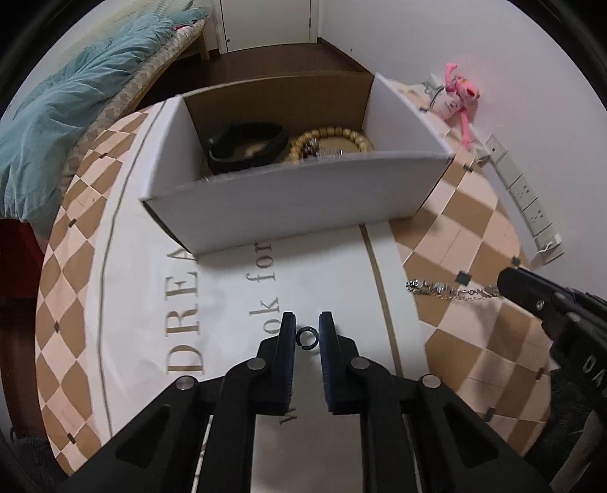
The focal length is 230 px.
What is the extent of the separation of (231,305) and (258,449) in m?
0.099

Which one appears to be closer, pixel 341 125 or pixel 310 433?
pixel 310 433

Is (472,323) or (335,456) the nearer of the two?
(335,456)

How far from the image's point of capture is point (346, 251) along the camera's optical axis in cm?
16.3

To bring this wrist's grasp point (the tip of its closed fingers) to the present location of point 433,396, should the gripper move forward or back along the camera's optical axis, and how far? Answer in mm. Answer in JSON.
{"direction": "back", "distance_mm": 75}

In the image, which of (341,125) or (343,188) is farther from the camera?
(341,125)

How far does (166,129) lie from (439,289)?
0.733 feet

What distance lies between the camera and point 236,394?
0.061 metres

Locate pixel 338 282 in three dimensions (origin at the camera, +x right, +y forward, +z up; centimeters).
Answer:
(2.2, 15.3, -1.6)

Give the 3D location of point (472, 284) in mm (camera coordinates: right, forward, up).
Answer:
(136, 154, -21)

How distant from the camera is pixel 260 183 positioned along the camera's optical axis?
106mm

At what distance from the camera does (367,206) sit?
0.489 feet

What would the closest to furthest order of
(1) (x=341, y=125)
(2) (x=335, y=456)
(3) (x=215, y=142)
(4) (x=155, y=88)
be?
(2) (x=335, y=456) → (3) (x=215, y=142) → (1) (x=341, y=125) → (4) (x=155, y=88)

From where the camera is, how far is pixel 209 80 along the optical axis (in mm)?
1152

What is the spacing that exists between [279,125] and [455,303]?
214 mm

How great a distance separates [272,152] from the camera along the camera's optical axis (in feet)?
0.601

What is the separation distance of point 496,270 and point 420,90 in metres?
0.921

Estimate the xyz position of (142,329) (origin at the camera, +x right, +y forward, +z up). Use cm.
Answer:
(-11.9, 13.3, -5.2)

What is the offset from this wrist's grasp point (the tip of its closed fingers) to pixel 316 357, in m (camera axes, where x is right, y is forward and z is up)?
(0.007, 0.003, -0.026)

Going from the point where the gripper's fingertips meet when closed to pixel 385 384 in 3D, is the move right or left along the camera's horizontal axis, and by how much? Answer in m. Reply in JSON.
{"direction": "right", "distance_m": 0.027}

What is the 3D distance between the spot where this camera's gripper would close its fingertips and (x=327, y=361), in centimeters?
4.9

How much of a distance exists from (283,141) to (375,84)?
0.103 meters

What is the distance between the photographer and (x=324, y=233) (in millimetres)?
168

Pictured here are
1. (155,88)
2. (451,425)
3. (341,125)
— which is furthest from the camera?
(155,88)

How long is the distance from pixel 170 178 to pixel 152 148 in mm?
155

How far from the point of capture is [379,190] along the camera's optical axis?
0.439ft

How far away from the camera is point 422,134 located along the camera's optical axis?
0.132 meters
